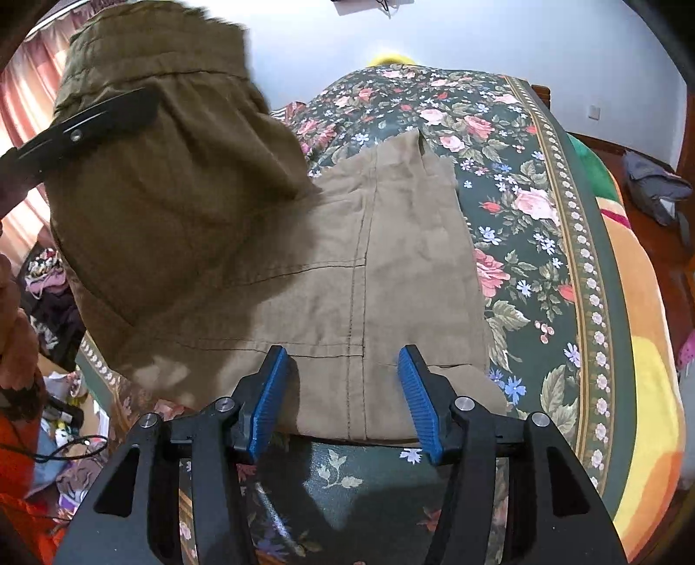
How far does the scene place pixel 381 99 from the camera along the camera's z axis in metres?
0.497

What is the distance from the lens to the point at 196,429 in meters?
0.063

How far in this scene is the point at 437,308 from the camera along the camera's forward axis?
143mm

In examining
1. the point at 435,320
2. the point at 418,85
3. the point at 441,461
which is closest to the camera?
the point at 441,461

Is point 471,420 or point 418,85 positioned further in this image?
point 418,85

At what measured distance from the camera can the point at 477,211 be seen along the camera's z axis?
0.797 feet

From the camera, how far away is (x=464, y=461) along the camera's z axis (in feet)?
0.172

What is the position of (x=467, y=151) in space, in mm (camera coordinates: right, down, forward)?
(168, -180, 289)

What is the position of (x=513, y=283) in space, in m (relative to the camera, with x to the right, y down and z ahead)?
(0.128, -0.004, 0.168)

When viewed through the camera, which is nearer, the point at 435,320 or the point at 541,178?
the point at 435,320

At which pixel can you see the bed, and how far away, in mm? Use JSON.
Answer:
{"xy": [543, 183], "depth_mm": 234}

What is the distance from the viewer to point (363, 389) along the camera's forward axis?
0.117 meters

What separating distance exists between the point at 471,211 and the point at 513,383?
7.35 inches

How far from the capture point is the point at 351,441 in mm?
102

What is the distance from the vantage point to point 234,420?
72 millimetres

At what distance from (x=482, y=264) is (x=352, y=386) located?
13.9 cm

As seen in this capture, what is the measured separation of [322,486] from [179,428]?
0.061 meters

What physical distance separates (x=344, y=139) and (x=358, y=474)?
0.438 m
